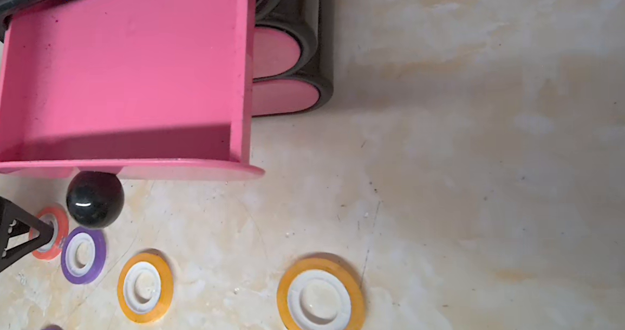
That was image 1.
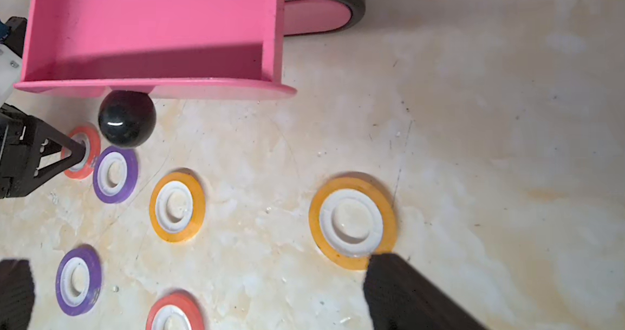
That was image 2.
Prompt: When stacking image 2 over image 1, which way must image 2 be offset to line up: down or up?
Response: down

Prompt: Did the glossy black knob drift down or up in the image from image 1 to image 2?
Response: up

